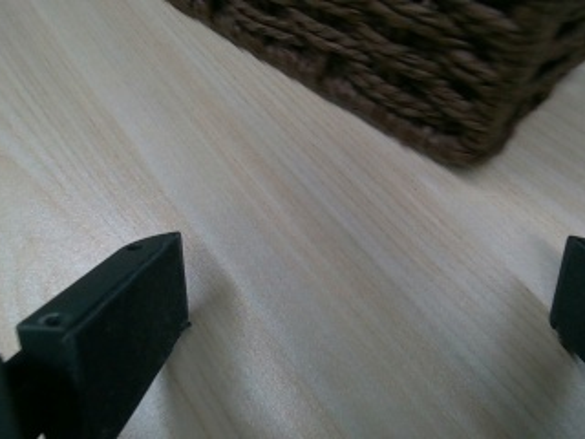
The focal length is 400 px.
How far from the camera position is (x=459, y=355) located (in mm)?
89

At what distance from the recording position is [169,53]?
0.476 ft

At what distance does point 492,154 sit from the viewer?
0.375ft

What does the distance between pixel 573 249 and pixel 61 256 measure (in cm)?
12.2

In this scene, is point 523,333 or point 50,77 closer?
point 523,333

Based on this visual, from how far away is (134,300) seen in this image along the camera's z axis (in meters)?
0.068

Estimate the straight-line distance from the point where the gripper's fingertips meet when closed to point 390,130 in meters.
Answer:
0.039

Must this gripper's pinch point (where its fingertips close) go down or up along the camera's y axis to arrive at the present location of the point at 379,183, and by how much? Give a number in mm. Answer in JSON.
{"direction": "up", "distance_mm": 19}

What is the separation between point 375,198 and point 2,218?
104mm

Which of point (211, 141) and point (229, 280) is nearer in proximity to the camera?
point (229, 280)

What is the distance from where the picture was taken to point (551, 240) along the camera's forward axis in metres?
0.100

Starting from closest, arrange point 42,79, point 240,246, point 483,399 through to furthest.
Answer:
point 483,399, point 240,246, point 42,79

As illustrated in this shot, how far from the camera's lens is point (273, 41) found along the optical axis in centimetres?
13.6

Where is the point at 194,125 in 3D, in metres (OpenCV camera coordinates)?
(-0.030, -0.030, 0.128)

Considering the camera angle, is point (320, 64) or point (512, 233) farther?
point (320, 64)

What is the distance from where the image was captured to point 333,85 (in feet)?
0.412

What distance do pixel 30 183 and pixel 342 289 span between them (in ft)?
0.314

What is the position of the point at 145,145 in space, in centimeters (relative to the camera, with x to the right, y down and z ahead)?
(-4.5, -2.3, 12.6)

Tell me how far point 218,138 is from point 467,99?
0.073 meters

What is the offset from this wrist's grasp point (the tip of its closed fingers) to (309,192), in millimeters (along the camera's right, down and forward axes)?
(-14, -16, 2)

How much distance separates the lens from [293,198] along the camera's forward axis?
0.113m

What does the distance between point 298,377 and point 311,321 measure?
0.013m

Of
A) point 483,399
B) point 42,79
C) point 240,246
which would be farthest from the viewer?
point 42,79

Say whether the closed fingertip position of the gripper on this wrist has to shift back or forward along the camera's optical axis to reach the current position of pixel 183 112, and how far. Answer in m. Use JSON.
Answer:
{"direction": "forward", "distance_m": 0.020}

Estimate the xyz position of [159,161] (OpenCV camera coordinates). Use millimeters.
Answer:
(-39, -17, 122)

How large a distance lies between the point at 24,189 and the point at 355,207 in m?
0.095

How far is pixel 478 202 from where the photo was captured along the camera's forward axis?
0.108 metres
